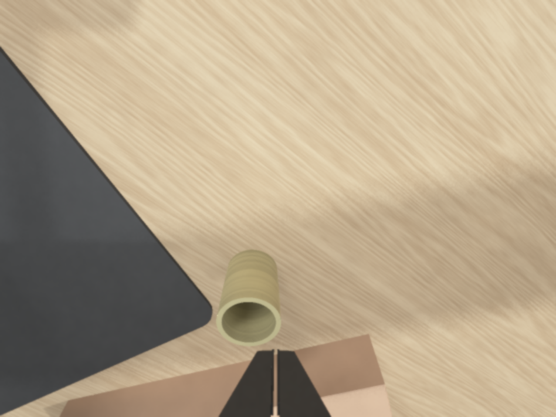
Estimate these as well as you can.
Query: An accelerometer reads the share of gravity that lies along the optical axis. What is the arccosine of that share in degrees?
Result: 27
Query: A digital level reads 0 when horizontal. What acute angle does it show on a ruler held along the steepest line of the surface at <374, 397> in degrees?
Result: 0
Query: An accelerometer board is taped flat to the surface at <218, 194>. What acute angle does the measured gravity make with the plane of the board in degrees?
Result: 90
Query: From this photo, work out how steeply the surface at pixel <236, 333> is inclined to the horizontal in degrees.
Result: 89
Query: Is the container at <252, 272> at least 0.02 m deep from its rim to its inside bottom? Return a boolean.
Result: true
